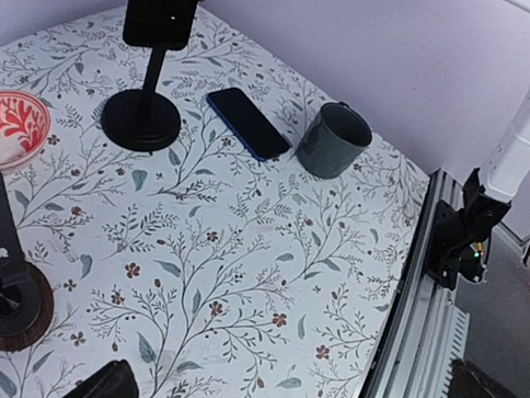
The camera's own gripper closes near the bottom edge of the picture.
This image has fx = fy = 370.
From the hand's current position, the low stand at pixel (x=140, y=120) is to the left.
